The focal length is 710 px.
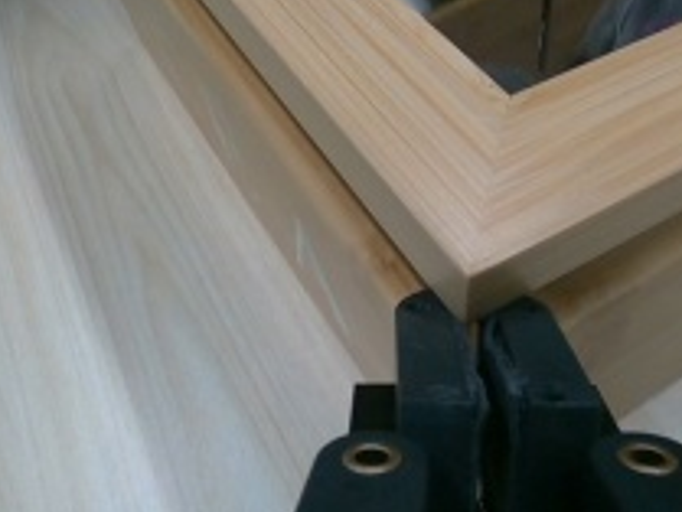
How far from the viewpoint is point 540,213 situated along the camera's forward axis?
87 mm

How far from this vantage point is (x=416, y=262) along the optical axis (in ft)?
0.316

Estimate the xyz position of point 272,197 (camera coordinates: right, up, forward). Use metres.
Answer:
(-0.018, 0.015, 0.194)

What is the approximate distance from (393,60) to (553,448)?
6.3cm

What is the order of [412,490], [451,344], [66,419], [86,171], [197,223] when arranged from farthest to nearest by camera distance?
[86,171] → [197,223] → [66,419] → [451,344] → [412,490]

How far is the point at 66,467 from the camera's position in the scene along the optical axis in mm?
192

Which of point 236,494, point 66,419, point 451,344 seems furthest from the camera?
point 66,419

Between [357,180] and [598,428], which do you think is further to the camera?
[357,180]

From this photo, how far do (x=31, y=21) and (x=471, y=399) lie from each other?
0.304 metres

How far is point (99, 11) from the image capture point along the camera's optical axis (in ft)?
1.032

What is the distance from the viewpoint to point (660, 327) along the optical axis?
137mm

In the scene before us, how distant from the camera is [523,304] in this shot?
9.2cm

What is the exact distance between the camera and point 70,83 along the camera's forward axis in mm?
289

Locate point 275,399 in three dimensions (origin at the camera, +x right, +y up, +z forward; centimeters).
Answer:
(-1.7, -3.9, 19.4)

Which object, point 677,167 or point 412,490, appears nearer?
point 412,490

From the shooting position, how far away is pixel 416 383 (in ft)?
0.255

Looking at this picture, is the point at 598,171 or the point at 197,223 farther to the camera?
the point at 197,223

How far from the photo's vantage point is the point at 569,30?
0.182 m

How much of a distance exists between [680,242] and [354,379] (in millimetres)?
106

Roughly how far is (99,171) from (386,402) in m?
0.199

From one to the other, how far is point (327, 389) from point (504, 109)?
0.375 ft

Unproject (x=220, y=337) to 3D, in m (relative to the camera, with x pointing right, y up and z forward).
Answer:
(-0.034, -0.024, 0.209)
